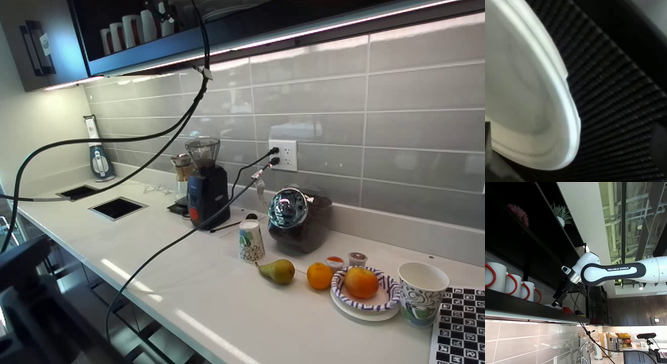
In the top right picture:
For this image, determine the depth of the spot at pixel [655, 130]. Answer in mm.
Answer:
Approximately 168mm.
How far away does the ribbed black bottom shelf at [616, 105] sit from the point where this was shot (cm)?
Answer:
The camera is 19.7cm from the ribbed black bottom shelf at [616, 105].
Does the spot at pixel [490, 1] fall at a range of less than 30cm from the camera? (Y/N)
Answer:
Y.
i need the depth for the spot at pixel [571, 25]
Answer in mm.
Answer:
Roughly 172mm.
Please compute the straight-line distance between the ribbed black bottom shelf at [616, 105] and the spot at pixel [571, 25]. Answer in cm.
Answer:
I get 5.9cm.
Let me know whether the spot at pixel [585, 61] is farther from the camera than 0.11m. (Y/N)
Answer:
Y.
